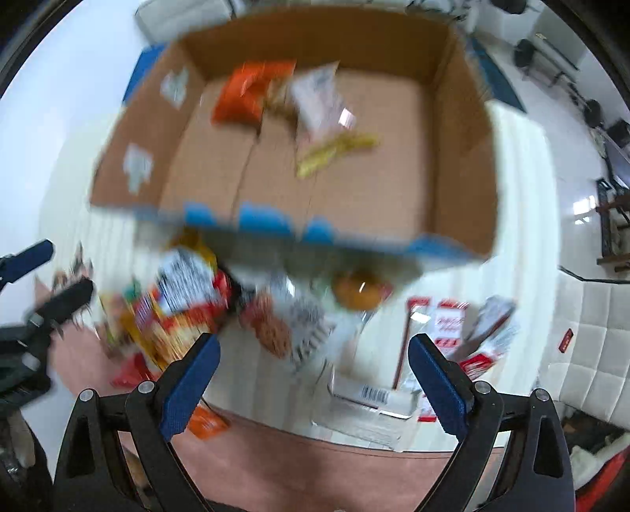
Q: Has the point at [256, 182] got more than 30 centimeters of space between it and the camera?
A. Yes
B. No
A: B. No
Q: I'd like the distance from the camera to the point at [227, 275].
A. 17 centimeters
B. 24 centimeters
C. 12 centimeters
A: B. 24 centimeters
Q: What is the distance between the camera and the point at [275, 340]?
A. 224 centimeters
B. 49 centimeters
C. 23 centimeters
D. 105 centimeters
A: C. 23 centimeters
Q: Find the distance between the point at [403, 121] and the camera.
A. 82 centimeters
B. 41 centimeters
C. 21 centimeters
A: C. 21 centimeters
